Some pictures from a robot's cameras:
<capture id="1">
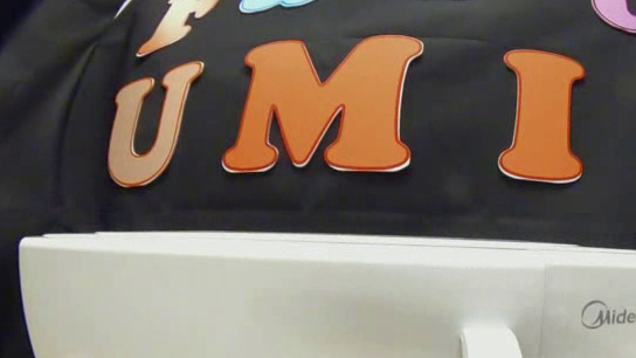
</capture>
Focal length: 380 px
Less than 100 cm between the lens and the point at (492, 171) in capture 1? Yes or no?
yes
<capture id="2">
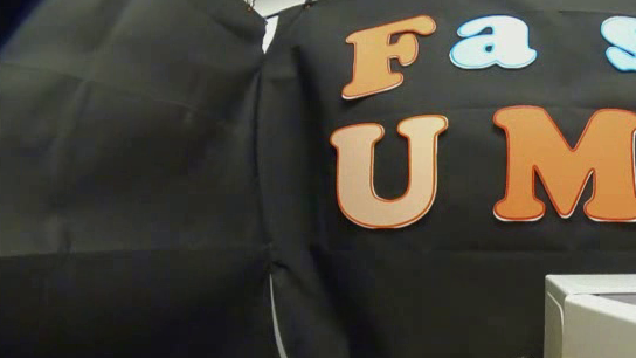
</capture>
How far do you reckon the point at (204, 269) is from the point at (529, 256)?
Roughly 78.1 cm.
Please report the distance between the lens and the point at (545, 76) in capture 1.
Roughly 60.8 cm.
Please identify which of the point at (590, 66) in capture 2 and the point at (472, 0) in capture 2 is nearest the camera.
The point at (590, 66) in capture 2 is closest.
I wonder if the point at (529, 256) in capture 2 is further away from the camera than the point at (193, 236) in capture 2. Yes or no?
no
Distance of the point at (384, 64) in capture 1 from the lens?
I'd estimate 70.6 cm.
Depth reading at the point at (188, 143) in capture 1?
Its depth is about 80.0 cm.
